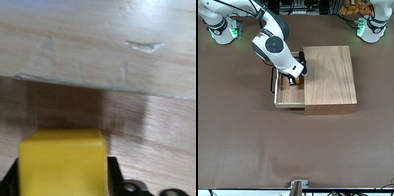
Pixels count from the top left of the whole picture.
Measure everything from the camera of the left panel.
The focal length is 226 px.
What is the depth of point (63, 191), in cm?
11.9
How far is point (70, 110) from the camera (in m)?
0.18
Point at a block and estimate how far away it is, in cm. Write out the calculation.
Location: (62, 180)
Opposite edges: (19, 180), (107, 177)
Apparent size = √((107 - 19)² + (180 - 177)²) = 88 px
Physical size ≈ 4.8 cm
Distance = focal length · physical size / apparent size = 226 · 4.8 / 88 = 12.3 cm
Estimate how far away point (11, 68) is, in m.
0.09
